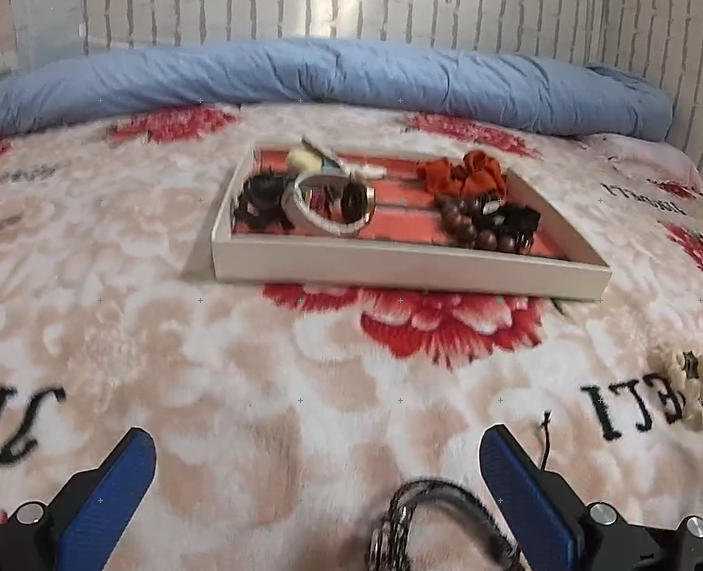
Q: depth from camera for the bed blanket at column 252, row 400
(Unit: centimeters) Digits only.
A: 19.2
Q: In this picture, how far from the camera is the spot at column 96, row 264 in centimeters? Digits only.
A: 26.8
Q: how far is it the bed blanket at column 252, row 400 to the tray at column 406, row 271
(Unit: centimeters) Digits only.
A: 13.8
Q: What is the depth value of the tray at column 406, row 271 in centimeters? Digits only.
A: 27.4
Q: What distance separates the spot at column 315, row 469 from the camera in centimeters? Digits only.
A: 16.5
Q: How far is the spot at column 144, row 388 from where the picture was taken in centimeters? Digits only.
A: 18.6
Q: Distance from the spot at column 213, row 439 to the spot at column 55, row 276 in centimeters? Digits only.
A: 20.5
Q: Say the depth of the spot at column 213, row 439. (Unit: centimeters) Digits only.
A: 17.0
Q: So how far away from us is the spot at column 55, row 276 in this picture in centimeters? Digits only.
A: 25.0
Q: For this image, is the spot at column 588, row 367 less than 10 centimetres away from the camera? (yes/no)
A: No
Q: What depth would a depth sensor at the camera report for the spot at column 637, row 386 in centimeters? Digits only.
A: 22.8
